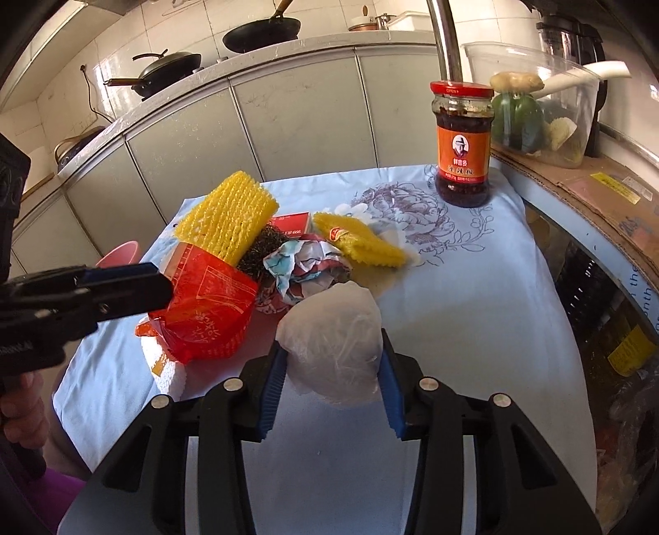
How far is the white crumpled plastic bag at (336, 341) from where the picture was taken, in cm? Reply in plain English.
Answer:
The estimated depth of the white crumpled plastic bag at (336, 341) from the camera is 10.0 cm.
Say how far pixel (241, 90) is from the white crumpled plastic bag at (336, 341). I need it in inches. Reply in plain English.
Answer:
Between pixel (241, 90) and the white crumpled plastic bag at (336, 341), the distance is 30.9 in.
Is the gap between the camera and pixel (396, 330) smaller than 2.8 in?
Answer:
No.
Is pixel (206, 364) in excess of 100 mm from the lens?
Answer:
Yes.
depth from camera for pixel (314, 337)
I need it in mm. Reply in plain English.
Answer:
Seen from the camera, pixel (314, 337) lies at a depth of 102 mm.
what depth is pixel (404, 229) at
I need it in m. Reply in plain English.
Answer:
Measured from the camera, pixel (404, 229) is 0.241 m away.
